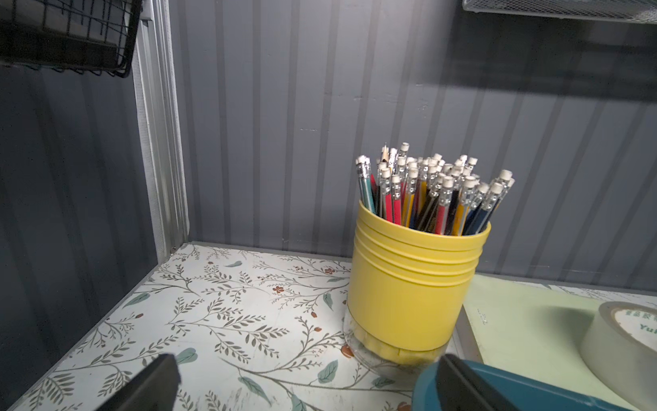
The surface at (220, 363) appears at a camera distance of 26.3 centimetres.
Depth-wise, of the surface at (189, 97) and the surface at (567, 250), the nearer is the surface at (189, 97).
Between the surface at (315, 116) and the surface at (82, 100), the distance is 30.2 centimetres.
